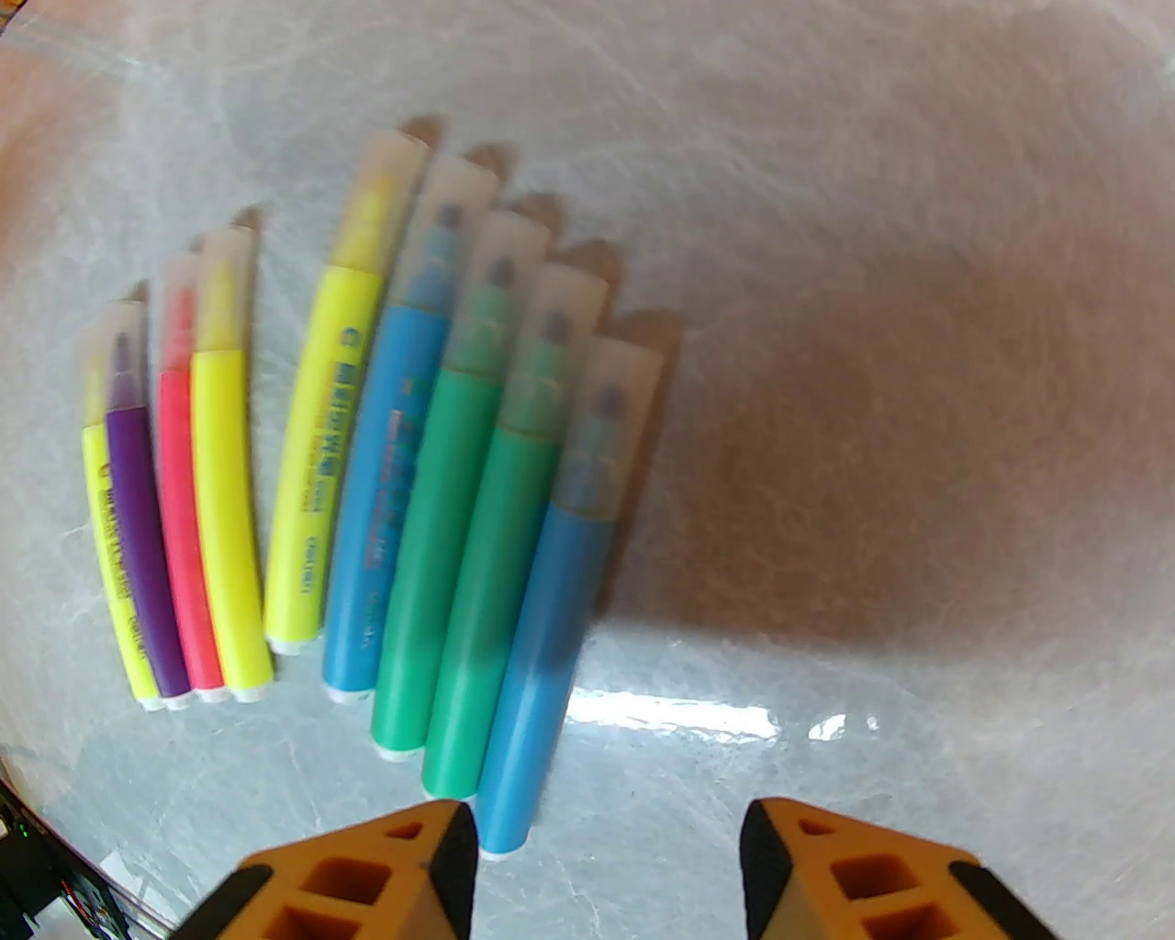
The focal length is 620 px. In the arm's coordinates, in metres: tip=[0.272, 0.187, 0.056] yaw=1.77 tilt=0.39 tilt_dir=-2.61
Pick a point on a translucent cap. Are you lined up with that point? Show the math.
Translucent cap: at (621, 374)
Where the gripper would land: (632, 690)
Offset right in the image ~ -0.002 m
Offset up in the image ~ 0.073 m
Image right, in the arm's axes = (cos(yaw), sin(yaw)) = (cos(1.77), sin(1.77)) = (-0.198, 0.980)
Image up, in the arm's axes = (-sin(yaw), cos(yaw)) = (-0.980, -0.198)
Move = offset right * image right + offset up * image up = -0.002 * (-0.198, 0.980) + 0.073 * (-0.980, -0.198) = (-0.071, -0.016) m
Goal = tip + move = (0.272, 0.187) + (-0.071, -0.016) = (0.201, 0.171) m
Distance to move = sqrt((-0.071)**2 + (-0.016)**2) = 0.073 m
Lined up (within 0.02 m)? 0.073 >= 0.02, so no
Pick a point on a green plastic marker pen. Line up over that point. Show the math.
Green plastic marker pen: at (565, 308)
Where the gripper would land: (632, 690)
Offset right in the image ~ -0.013 m
Offset up in the image ~ 0.086 m
Image right, in the arm's axes = (cos(yaw), sin(yaw)) = (cos(1.77), sin(1.77)) = (-0.198, 0.980)
Image up, in the arm's axes = (-sin(yaw), cos(yaw)) = (-0.980, -0.198)
Move = offset right * image right + offset up * image up = -0.013 * (-0.198, 0.980) + 0.086 * (-0.980, -0.198) = (-0.082, -0.030) m
Goal = tip + move = (0.272, 0.187) + (-0.082, -0.030) = (0.190, 0.157) m
Distance to move = sqrt((-0.082)**2 + (-0.030)**2) = 0.087 m
Lined up before the move (within 0.02 m)? 0.087 >= 0.02, so no
